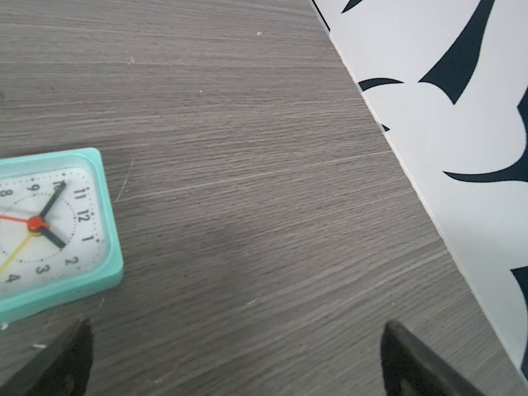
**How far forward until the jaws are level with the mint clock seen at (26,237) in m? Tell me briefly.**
0.033 m along the approach axis.

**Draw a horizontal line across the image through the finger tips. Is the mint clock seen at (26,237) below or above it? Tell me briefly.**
In the image, the mint clock seen at (26,237) is above the finger tips.

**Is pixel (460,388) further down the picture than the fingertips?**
Yes.

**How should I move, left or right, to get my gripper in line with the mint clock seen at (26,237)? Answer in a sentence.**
The answer is left.

